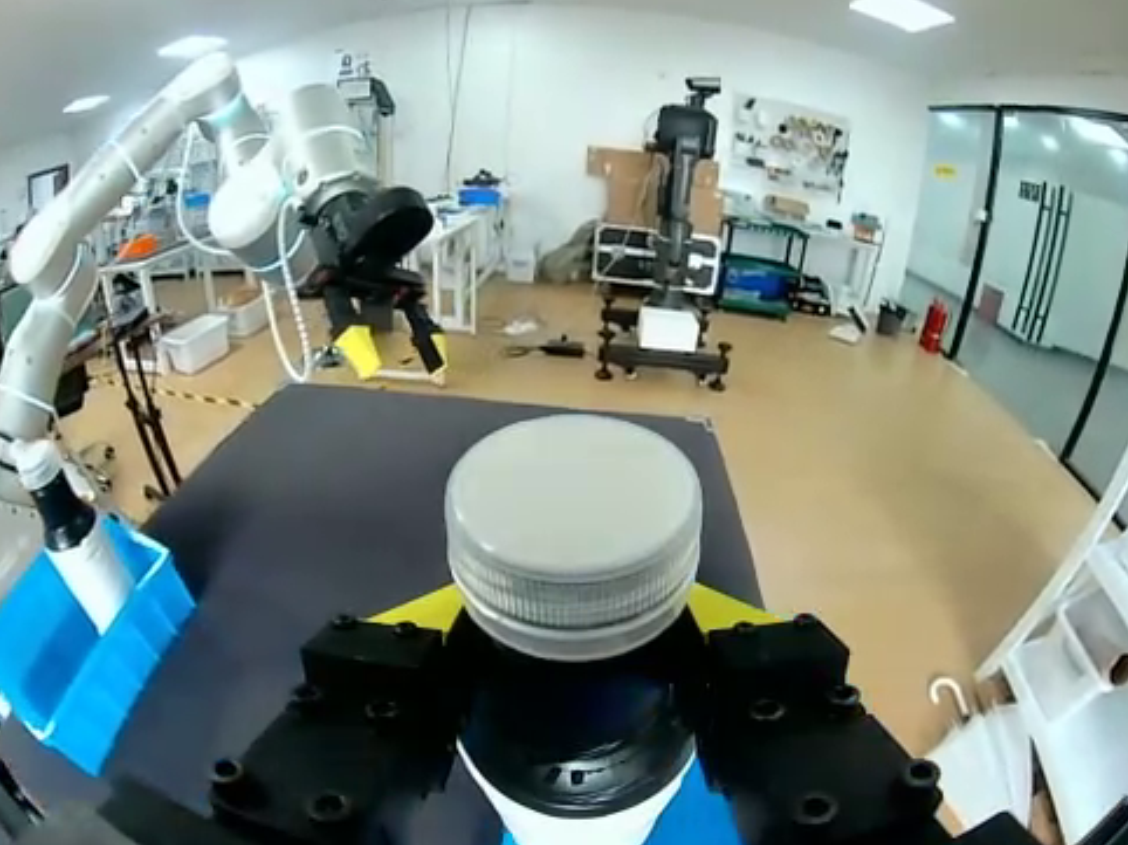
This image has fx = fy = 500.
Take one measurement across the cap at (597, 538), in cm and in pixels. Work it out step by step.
Real span ≈ 4.1 cm
Opposite edges: (448, 538), (698, 538)
Span in pixels = 698 - 448 = 250 px
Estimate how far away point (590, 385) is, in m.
2.475
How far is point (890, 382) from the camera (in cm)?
284.6
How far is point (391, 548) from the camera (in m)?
0.446
